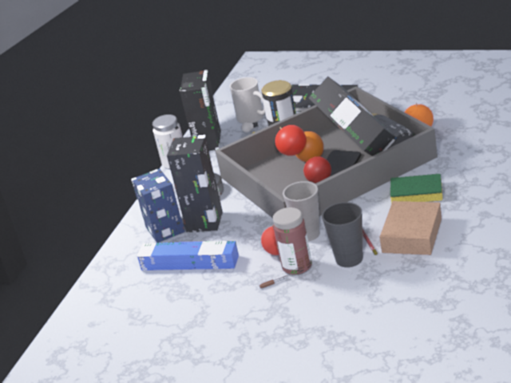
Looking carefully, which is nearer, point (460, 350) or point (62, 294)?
point (460, 350)

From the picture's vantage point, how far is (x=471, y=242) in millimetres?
2176

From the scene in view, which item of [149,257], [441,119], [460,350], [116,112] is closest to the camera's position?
[460,350]

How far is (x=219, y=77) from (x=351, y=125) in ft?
9.154

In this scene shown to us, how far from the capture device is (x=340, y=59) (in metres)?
2.959

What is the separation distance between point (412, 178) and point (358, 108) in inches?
7.53

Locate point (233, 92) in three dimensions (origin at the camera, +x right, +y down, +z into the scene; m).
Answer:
(-0.054, -0.245, 2.716)

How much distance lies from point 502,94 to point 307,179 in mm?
573

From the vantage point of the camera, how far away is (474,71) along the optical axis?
2.768 m

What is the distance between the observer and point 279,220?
2130 millimetres

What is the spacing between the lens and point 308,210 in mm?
2228

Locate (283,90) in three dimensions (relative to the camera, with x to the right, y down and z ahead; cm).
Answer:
(6.6, -24.2, 262.6)

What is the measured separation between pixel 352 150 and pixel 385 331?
25.63 inches

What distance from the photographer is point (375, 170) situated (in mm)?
2379

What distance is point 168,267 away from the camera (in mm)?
2275

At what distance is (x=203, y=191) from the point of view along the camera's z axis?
231.6 centimetres

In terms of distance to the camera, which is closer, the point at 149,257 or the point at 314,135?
the point at 149,257
